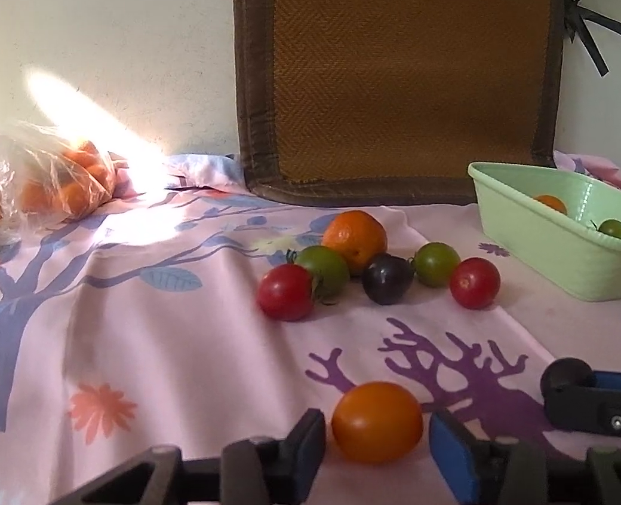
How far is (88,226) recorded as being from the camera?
1.086 ft

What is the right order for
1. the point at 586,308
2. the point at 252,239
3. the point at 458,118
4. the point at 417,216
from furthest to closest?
the point at 458,118 → the point at 417,216 → the point at 252,239 → the point at 586,308

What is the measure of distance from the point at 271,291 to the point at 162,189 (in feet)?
0.850

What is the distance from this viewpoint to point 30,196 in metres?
0.310

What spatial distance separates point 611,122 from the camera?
0.556m

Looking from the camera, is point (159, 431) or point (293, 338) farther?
point (293, 338)

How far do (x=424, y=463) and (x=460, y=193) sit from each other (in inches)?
13.27

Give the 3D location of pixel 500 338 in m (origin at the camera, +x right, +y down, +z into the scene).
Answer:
(0.101, 0.045, 0.220)

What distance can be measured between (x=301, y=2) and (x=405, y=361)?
1.181ft

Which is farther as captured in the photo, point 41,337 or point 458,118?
point 458,118

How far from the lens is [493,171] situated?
1.212 ft

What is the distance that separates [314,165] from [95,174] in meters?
0.222

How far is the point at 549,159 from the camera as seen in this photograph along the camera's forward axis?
0.527 m

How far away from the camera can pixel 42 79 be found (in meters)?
0.366

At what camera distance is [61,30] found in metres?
0.351

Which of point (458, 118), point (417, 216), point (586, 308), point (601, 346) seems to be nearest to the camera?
point (601, 346)

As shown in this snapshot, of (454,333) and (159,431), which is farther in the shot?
(454,333)

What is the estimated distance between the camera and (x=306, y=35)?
41.0 cm

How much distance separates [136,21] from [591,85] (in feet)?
1.915

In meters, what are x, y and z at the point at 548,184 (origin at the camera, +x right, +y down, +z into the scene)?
(0.230, -0.074, 0.392)

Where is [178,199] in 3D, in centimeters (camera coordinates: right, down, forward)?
(-12.3, -5.1, 40.1)

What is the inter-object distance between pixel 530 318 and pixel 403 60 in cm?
31.7

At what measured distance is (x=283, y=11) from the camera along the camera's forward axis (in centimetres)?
39.3
